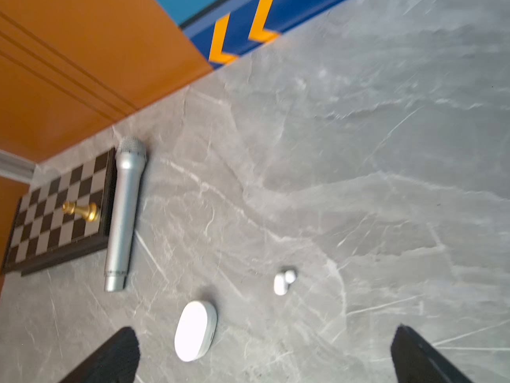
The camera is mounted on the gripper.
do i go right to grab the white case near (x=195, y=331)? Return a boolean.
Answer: False
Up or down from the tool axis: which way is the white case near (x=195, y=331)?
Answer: Down
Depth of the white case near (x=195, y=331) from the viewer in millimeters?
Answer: 301 millimeters
